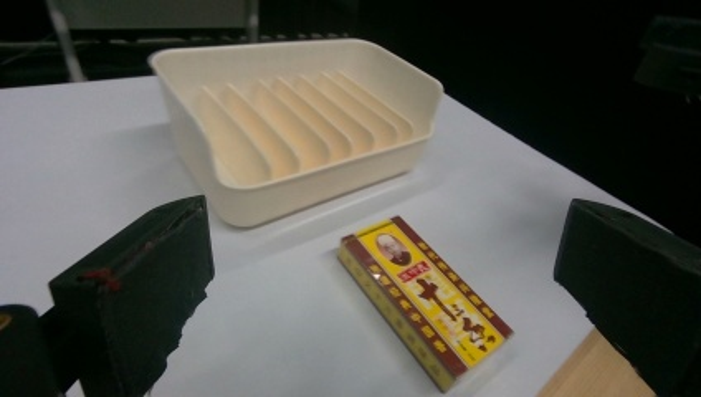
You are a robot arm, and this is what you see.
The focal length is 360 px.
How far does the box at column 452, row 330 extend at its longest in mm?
~117 millimeters.
